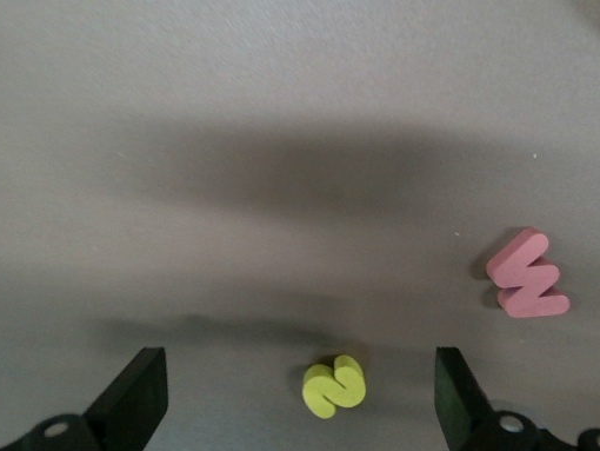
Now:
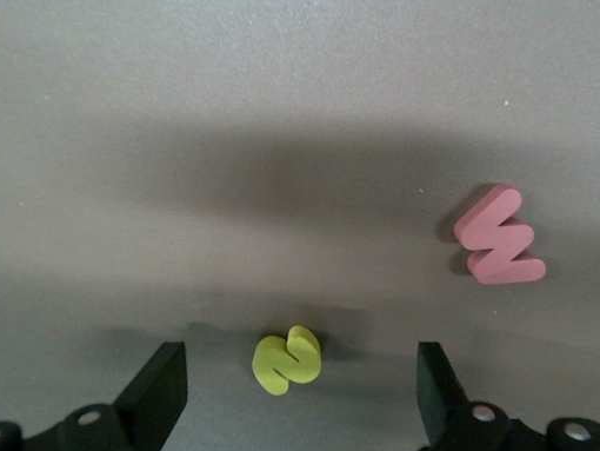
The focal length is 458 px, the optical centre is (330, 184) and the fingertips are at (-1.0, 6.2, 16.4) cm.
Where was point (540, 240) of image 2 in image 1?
[564, 278]
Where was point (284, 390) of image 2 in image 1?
[330, 414]
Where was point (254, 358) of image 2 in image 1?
[304, 386]
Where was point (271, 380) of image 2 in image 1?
[319, 405]
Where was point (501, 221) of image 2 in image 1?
[530, 262]
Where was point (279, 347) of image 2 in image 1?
[327, 375]
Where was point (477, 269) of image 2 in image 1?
[507, 304]
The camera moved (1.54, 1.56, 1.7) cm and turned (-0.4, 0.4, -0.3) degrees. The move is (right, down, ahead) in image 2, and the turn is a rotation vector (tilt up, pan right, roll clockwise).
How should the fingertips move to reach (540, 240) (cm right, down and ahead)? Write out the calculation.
In image 1: (564, 278)
Lens distortion: small
With the camera's turn undone = (564, 278) rotated by (0.4, -0.4, 0.3) degrees = (559, 276)
Parallax in y = 276 - 240 = 36 px
Pixels from centre = 276 - 184 = 92 px
Depth = (focal length * move down - pixels from centre * move ahead) / parallax = (458 * 1.56 - 92 * 1.7) / 36 = (714.48 - 156.4) / 36 = 558.08 / 36 = 15.5 cm
Right of the camera = (x - centre x) * depth / focal length = (540 - 330) * 15.5 / 458 = 7.1 cm
Down from the camera = (y - centre y) * depth / focal length = (240 - 184) * 15.5 / 458 = 1.9 cm
From the fingertips = (right, down, depth) - fingertips = (7.1, 1.9, 15.5) - (-1.0, 6.2, 16.4) = (8.1, -4.3, -0.9) cm
Between the fingers? no
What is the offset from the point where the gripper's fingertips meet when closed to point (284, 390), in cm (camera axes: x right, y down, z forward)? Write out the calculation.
In image 1: (330, 414)
Lens distortion: small
With the camera's turn undone = (330, 414) rotated by (0.4, -0.4, 0.3) degrees = (326, 410)
Parallax in x = 326 - 284 = 42 px
Pixels from centre = 326 - 330 = -4 px
Depth = (focal length * move right - pixels from centre * move ahead) / parallax = (458 * 1.54 - (-4) * 1.7) / 42 = (705.32 - (-6.8)) / 42 = 712.12 / 42 = 17.0 cm
Right of the camera = (x - centre x) * depth / focal length = (284 - 330) * 17.0 / 458 = -1.7 cm
Down from the camera = (y - centre y) * depth / focal length = (390 - 184) * 17.0 / 458 = 7.6 cm
From the fingertips = (right, down, depth) - fingertips = (-1.7, 7.6, 17.0) - (-1.0, 6.2, 16.4) = (-0.7, 1.4, 0.6) cm
Between the fingers? maybe
